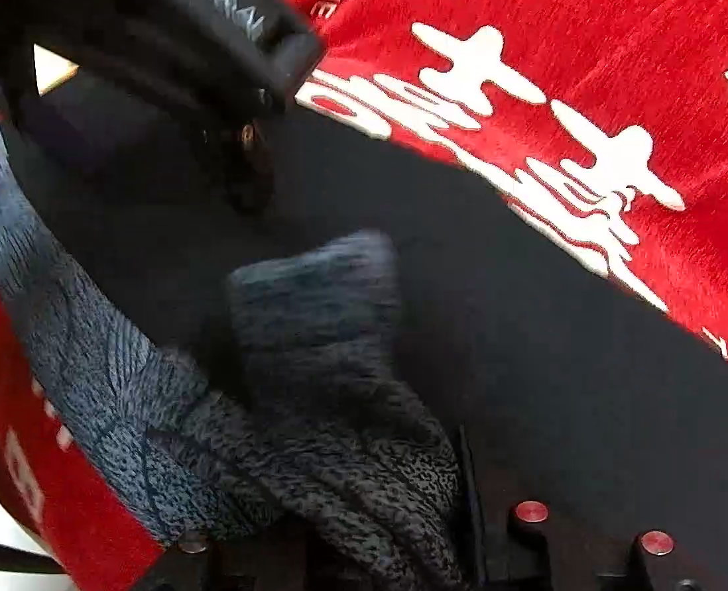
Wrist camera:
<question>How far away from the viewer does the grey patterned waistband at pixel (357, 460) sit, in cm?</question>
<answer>8.7 centimeters or so.</answer>
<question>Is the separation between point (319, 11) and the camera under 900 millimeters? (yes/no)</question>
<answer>yes</answer>
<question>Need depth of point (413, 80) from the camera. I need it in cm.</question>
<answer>It's about 43.0 centimeters away.</answer>
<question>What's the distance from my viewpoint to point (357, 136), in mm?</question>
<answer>Maybe 214 millimeters.</answer>
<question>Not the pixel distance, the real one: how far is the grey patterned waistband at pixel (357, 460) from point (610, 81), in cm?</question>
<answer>Approximately 42.9 centimeters.</answer>
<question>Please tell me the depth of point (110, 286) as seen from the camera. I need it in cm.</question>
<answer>Around 13.7 centimeters.</answer>
